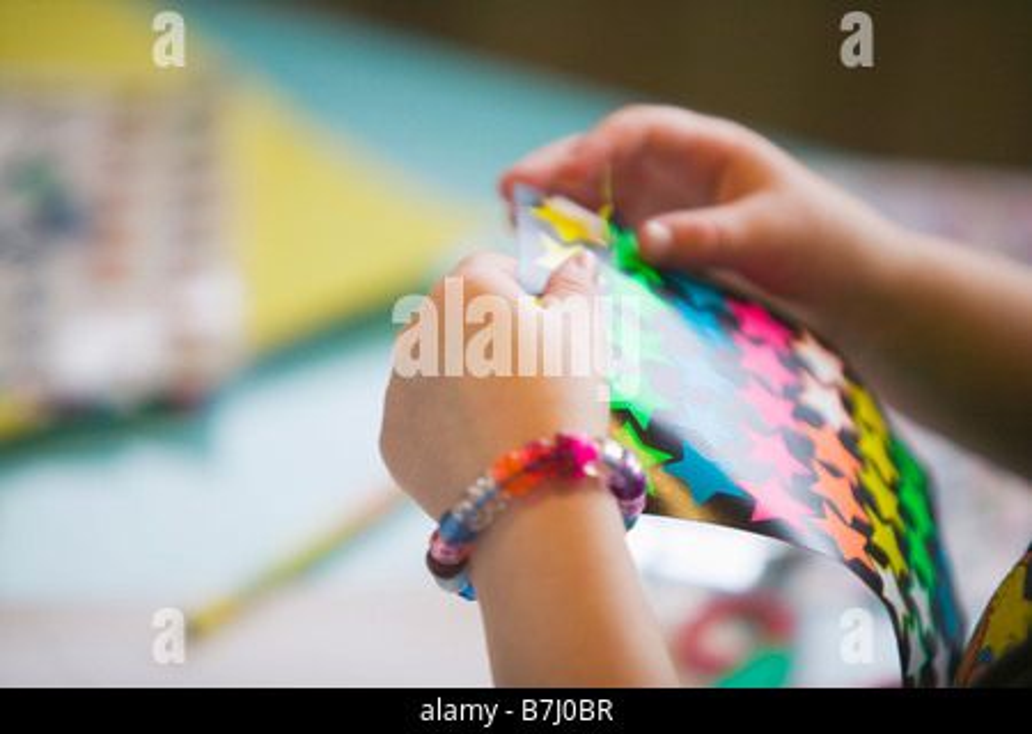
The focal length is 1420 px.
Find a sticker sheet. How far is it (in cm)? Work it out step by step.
Pixel: (760, 427)
Edge pixels: (517, 193), (962, 629)
Size in pixels = sqrt((962 - 517)**2 + (629 - 193)**2) = 623 px
True size ~ 16.0 cm
Depth = focal length * true size / size in pixels = 1420 * 16.0 / 623 = 36.5 cm
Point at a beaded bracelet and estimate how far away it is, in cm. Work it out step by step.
Pixel: (517, 482)
Edge pixels: (427, 551), (624, 448)
Size in pixels = sqrt((624 - 427)**2 + (551 - 448)**2) = 222 px
True size ~ 4.9 cm
Depth = focal length * true size / size in pixels = 1420 * 4.9 / 222 = 31.3 cm
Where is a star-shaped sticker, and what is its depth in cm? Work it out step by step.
Pixel: (702, 475)
Edge pixels: (673, 462), (744, 496)
Size in pixels = sqrt((744 - 673)**2 + (496 - 462)**2) = 79 px
True size ~ 1.9 cm
Depth = focal length * true size / size in pixels = 1420 * 1.9 / 79 = 34.2 cm
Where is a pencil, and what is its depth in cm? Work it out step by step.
Pixel: (294, 565)
Edge pixels: (189, 634), (402, 494)
Size in pixels = sqrt((402 - 189)**2 + (634 - 494)**2) = 255 px
True size ~ 11.5 cm
Depth = focal length * true size / size in pixels = 1420 * 11.5 / 255 = 64.0 cm
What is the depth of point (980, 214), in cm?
75.9
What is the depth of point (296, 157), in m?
0.773
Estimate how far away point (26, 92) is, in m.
0.750
